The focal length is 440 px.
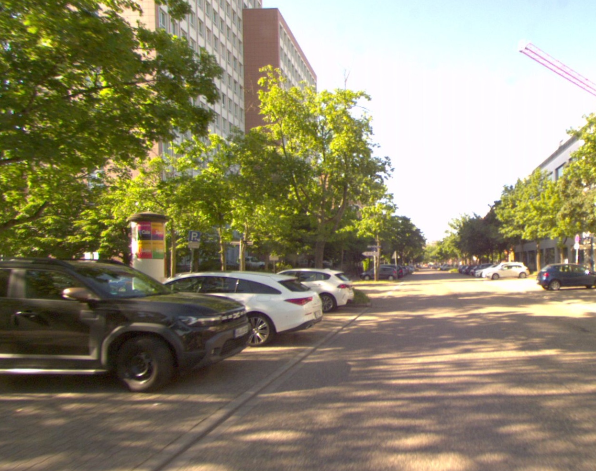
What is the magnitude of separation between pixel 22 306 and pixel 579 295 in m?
19.1

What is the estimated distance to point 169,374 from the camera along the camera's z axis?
6072 mm

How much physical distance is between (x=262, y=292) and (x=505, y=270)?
116 feet

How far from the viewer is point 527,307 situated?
46.4ft

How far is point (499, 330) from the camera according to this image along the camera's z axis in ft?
31.0

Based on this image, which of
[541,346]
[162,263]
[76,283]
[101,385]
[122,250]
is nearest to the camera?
[101,385]

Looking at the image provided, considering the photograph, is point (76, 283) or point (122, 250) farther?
point (122, 250)

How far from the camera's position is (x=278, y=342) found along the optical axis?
9972mm

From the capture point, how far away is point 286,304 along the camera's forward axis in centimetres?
872

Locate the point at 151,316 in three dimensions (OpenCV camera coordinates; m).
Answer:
(-1.63, 1.01, 6.02)

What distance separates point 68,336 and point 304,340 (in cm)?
502

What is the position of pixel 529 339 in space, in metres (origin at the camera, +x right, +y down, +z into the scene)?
(4.82, 2.16, 8.09)

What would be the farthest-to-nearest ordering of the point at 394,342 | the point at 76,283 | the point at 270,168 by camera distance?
the point at 270,168, the point at 394,342, the point at 76,283

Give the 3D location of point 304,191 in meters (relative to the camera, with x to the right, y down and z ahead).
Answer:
(0.61, -1.97, 20.72)

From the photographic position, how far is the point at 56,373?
240 inches

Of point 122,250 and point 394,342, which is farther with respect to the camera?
point 122,250

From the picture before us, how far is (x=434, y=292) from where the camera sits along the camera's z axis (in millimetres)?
22855

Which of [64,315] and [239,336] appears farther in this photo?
[239,336]

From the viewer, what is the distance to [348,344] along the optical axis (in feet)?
30.7

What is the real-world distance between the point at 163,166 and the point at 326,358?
21.9 metres

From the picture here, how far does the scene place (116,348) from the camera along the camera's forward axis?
6.00 metres

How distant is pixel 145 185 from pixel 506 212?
32.3 metres

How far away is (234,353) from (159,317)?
1.09 meters
